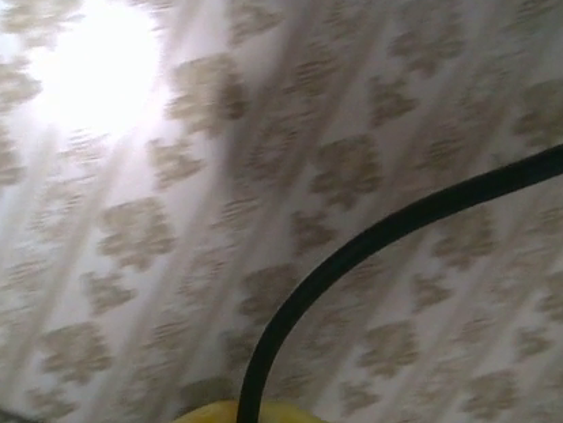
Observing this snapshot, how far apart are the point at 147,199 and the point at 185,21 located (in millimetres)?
150

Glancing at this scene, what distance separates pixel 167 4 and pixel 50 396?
374mm

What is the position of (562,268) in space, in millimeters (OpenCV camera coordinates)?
(285, 59, 559)

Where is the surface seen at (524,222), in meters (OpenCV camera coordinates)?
(0.236, 0.011, 0.535)

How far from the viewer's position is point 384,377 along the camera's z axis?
557 millimetres

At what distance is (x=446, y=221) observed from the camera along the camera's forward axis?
0.519m

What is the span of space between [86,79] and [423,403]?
468 mm

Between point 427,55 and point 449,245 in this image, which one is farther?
point 449,245

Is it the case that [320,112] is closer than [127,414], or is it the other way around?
[320,112]

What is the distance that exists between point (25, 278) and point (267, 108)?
261 mm

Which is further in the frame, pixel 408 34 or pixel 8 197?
pixel 408 34

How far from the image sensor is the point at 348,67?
0.458m

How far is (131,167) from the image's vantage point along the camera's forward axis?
44.5 cm

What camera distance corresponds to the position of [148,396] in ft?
1.670

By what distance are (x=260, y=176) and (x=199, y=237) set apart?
78mm

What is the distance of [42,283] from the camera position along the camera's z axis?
45.6cm

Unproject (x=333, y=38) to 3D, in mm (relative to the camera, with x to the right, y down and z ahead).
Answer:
(42, -143, 449)

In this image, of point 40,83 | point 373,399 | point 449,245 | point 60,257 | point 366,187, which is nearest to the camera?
point 40,83

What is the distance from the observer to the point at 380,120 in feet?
1.564

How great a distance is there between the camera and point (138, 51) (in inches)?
16.53

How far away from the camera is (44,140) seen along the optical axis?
16.69 inches

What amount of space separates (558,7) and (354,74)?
18.6 centimetres

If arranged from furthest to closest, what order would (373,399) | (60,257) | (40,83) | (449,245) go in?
1. (373,399)
2. (449,245)
3. (60,257)
4. (40,83)
